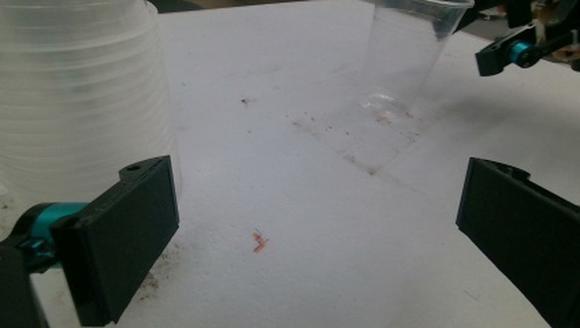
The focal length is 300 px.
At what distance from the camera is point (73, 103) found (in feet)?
0.313

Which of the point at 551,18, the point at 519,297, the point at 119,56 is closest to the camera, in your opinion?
the point at 119,56

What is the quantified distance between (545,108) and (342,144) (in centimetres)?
26.4

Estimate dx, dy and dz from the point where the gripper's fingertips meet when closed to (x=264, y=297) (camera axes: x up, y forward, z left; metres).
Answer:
(-0.049, 0.012, 0.020)

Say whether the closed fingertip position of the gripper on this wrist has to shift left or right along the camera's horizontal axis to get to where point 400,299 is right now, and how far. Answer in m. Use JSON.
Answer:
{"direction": "right", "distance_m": 0.040}

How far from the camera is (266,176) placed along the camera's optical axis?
18.2 cm

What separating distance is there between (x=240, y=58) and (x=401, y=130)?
185 millimetres

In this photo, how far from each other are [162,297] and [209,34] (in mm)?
324

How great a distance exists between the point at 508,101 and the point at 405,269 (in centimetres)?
28.2

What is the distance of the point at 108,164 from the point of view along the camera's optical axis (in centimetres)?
11.4

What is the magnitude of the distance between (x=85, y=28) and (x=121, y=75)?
1.7 cm

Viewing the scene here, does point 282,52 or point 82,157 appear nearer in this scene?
point 82,157

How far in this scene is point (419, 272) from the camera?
0.145 metres

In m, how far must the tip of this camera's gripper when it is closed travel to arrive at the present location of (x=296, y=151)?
0.094

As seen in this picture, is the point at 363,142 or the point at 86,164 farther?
the point at 363,142

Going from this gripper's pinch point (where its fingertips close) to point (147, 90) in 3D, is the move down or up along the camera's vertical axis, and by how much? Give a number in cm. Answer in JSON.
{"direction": "up", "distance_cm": 3.6}

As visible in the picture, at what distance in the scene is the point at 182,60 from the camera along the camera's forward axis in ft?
0.966

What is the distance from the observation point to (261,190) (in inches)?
6.80

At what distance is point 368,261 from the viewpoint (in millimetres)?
145

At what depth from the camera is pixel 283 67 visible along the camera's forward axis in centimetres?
31.2

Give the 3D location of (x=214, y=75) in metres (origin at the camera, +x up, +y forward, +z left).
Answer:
(0.083, 0.279, 0.072)

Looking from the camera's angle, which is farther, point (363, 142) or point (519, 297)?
point (363, 142)

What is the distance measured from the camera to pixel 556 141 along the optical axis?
26.6 centimetres

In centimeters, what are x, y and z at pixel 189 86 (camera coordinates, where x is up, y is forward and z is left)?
(6.7, 25.6, 8.7)

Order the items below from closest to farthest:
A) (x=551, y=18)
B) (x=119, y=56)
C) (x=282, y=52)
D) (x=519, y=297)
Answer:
(x=119, y=56)
(x=519, y=297)
(x=551, y=18)
(x=282, y=52)

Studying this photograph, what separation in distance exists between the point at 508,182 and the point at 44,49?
132 millimetres

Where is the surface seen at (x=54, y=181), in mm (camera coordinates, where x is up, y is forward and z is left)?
(-6, 109, 88)
